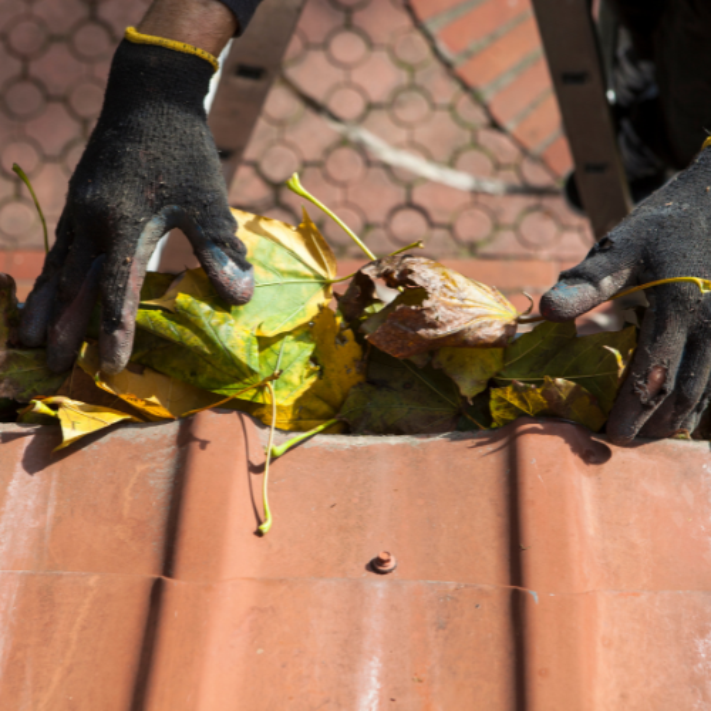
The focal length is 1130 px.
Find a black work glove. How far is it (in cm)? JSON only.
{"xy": [137, 208], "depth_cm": 74.9}
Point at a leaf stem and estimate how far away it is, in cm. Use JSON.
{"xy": [266, 465], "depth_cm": 69.0}
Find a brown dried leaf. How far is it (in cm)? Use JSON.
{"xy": [428, 307], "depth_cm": 69.6}
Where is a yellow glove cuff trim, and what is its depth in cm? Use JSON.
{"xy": [171, 46], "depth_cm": 78.8}
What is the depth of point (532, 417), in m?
0.713
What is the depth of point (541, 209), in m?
2.125
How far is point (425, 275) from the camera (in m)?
0.707
